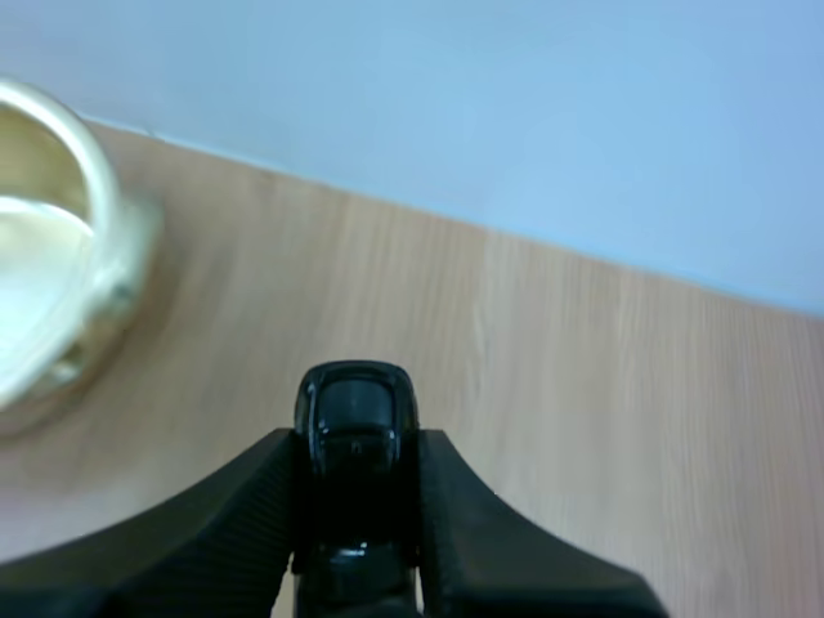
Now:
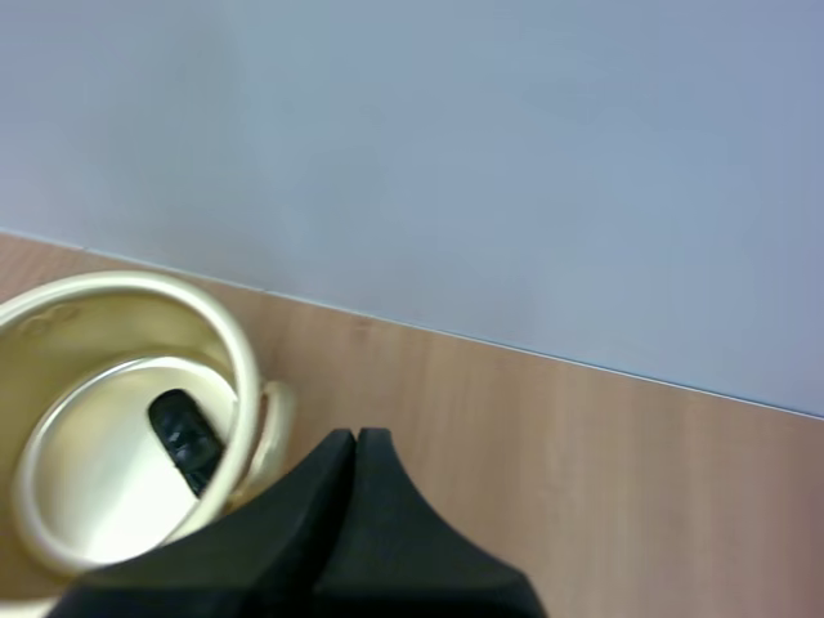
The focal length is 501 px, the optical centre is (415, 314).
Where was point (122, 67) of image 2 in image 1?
out of view
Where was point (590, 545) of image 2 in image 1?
[509, 419]
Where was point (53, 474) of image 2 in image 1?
out of view
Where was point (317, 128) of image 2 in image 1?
out of view
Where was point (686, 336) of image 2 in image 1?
[628, 197]
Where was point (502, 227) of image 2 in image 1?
[428, 27]
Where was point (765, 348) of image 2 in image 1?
[707, 212]
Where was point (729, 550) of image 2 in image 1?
[648, 425]
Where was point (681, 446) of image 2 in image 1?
[611, 323]
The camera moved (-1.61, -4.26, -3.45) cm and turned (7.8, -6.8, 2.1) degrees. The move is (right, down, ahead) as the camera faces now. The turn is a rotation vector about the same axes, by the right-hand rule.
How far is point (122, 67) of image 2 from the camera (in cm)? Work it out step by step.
In image 1: out of view, so can't triangulate
Estimated depth: about 20.4 cm
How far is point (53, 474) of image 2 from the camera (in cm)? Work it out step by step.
In image 1: out of view, so can't triangulate
Estimated depth: about 25.9 cm
